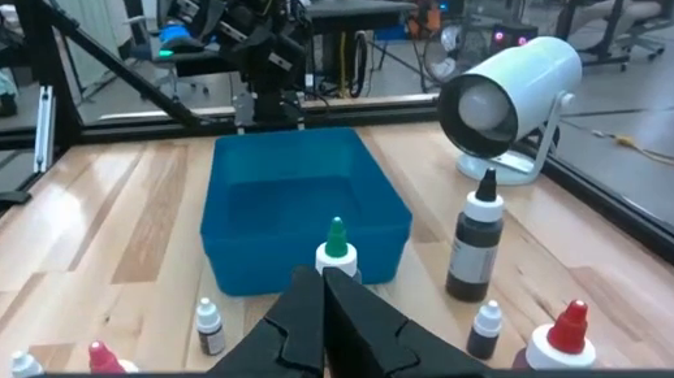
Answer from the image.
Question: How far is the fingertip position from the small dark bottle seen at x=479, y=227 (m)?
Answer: 0.264 metres

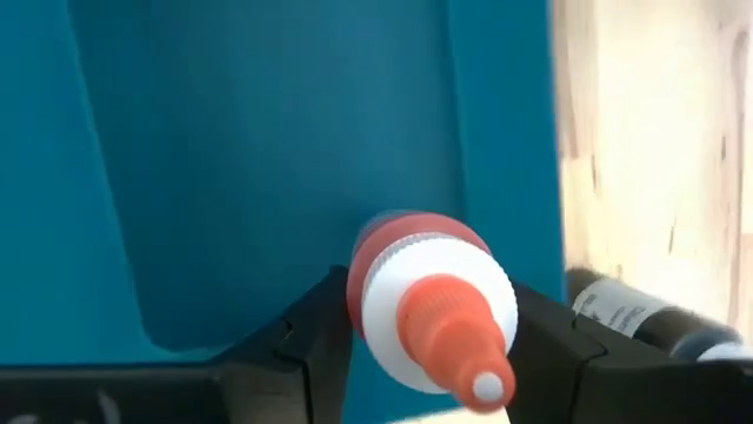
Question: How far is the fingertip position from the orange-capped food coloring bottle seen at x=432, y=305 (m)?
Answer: 0.043 metres

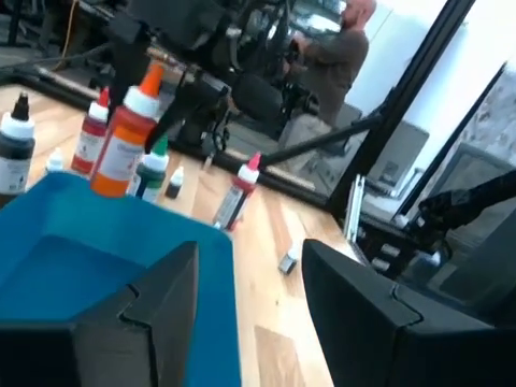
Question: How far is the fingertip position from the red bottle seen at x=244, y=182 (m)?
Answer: 0.384 metres

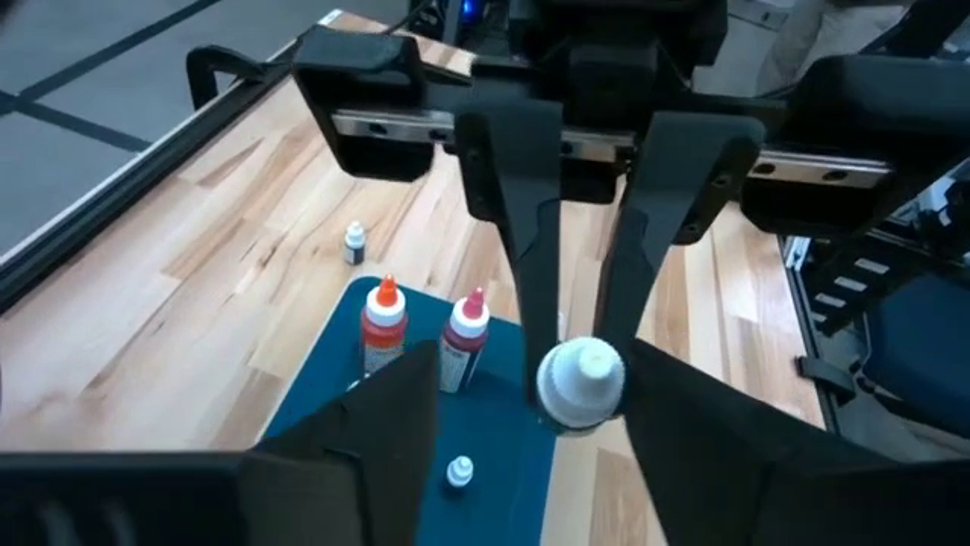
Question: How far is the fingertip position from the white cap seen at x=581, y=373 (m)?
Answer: 0.016 metres

